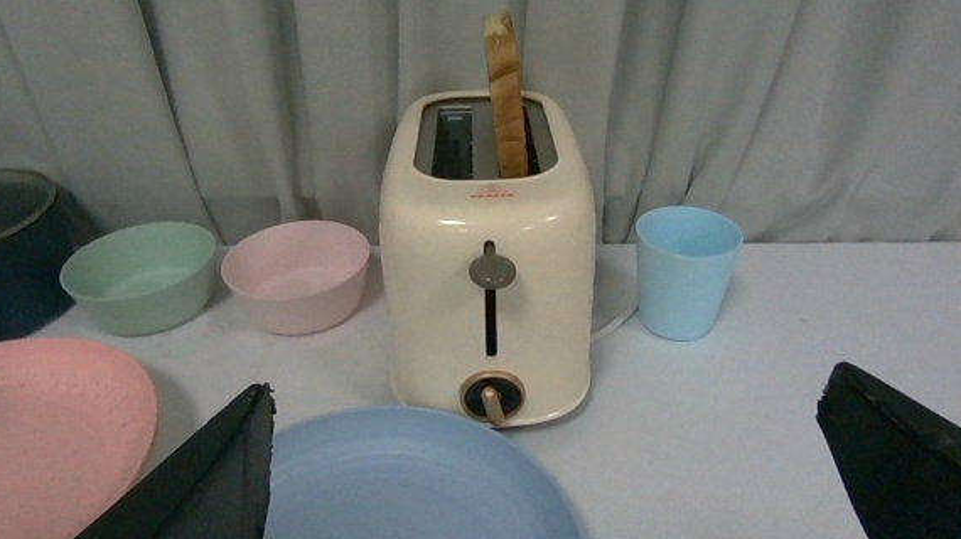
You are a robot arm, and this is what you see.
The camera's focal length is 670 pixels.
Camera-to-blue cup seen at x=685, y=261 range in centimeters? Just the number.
46.1
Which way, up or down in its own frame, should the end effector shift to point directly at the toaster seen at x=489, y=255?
down
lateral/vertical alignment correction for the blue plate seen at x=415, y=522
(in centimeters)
left by 3.7 / down by 25.3
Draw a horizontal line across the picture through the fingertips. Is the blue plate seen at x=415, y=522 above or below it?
below
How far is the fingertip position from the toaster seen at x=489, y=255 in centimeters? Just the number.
24.9
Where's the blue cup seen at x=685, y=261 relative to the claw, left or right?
right
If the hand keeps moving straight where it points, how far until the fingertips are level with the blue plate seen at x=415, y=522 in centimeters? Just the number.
16.5
